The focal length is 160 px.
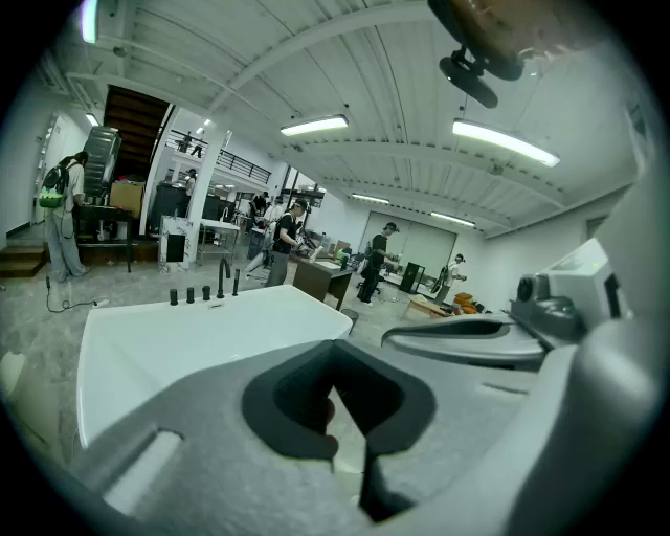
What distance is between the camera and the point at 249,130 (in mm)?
2427

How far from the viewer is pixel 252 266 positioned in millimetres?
2784

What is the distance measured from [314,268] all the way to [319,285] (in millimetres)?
196

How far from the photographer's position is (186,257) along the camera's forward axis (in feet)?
6.386

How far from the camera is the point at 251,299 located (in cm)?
108.7

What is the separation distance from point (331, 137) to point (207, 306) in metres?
3.116

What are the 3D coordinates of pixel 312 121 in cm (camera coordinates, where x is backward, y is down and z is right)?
(-168.0, -188.8, -28.3)

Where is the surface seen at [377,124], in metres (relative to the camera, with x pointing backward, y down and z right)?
(-1.756, -1.966, 0.615)

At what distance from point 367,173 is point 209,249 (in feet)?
12.785

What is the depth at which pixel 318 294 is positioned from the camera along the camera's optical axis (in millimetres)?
1747

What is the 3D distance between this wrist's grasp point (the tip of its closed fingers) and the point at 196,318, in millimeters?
1084

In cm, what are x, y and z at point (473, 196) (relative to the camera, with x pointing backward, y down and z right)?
(-249.1, -139.1, 289.9)

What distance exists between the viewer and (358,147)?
2.369 meters

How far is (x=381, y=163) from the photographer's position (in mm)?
2865

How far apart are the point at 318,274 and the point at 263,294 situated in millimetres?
691

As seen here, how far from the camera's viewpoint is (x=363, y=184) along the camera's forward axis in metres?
4.309

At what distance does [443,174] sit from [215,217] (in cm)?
463.2

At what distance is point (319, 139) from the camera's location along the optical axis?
8.511 feet

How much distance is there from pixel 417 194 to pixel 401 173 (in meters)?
0.938
